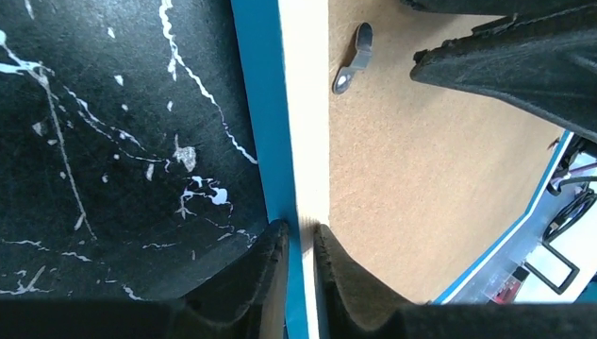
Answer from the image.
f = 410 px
Is the spot at (120, 126) nearer to the camera than the spot at (246, 228), or the other way round?
Answer: The spot at (120, 126)
Tell me which of the spot at (69, 77) and the spot at (459, 174) sits nearer to the lens.
Answer: The spot at (69, 77)
How far back from the lens is the spot at (409, 252)?
Answer: 26.5cm
Would the spot at (422, 168) be more than 30cm from the camera in this shot?
Answer: No
Where along the depth axis is the spot at (210, 60), counting from the camera?
Answer: 10.6cm
